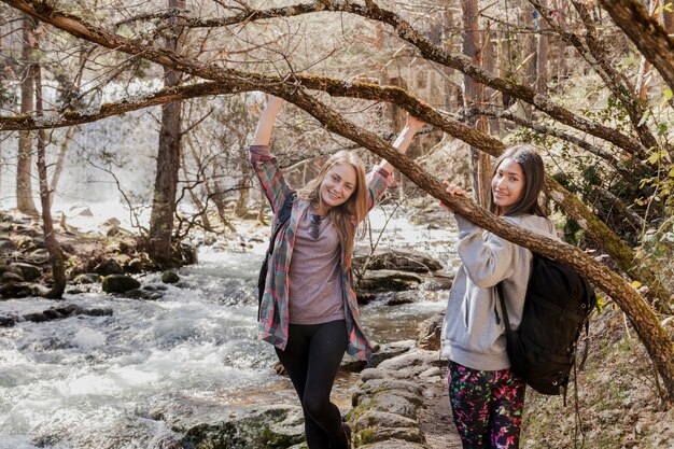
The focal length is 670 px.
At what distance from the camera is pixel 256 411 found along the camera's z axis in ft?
17.7

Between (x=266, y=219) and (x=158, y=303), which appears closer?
(x=158, y=303)

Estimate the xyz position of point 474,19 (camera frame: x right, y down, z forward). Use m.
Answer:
(1.87, -2.79, 9.09)

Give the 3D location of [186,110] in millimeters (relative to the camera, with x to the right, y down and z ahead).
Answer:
(-4258, -3235, 18859)

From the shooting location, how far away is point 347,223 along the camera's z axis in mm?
3418

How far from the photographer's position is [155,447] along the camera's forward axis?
5.16m

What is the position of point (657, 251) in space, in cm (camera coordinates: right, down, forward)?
(172, 14, 358)

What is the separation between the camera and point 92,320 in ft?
33.1

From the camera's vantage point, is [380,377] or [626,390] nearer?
[626,390]

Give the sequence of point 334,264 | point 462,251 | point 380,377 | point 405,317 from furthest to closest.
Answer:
point 405,317, point 380,377, point 334,264, point 462,251

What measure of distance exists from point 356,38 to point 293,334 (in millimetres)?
12449

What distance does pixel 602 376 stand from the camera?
4.59 m

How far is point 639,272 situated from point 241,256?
1318 centimetres

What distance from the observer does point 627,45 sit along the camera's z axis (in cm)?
1045

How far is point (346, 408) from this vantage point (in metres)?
6.29

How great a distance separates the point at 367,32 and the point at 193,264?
8.66 metres

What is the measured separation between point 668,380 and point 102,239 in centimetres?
1355

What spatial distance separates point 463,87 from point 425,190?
640cm

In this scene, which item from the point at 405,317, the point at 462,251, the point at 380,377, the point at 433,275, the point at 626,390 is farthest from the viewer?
the point at 433,275

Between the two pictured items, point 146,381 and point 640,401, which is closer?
point 640,401

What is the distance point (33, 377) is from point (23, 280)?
4.92 m

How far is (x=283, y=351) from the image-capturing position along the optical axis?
3.38 meters

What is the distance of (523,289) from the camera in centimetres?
281
